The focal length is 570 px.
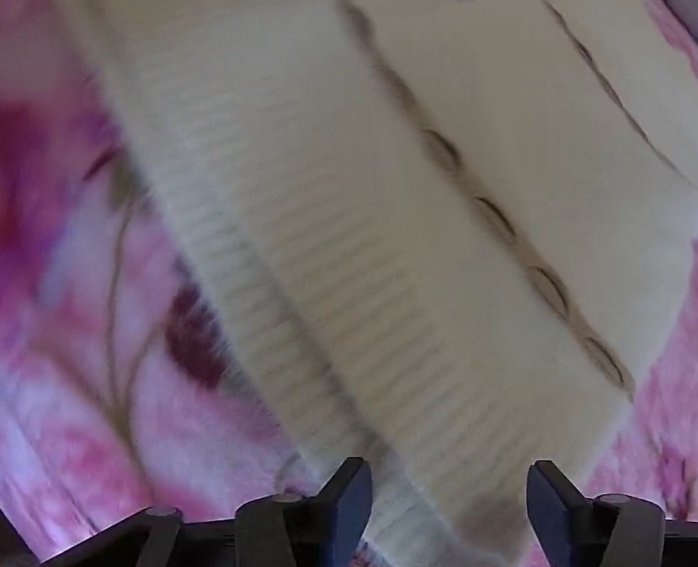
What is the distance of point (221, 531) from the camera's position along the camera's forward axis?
3.46 inches

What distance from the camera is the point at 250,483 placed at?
0.482 feet

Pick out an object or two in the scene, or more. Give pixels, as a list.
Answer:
- cream knitted garment (369,205)

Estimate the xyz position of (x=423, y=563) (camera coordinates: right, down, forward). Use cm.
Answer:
(1.9, 7.7, 14.3)

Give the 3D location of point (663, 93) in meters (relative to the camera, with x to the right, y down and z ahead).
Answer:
(0.273, -0.179, 0.436)

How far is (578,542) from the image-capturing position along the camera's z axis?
0.289 feet

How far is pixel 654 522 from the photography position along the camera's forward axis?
0.252 ft

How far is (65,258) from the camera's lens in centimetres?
15.0

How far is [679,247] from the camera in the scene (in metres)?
0.31

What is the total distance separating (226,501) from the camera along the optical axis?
0.14 metres

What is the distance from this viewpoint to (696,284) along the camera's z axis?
299 mm
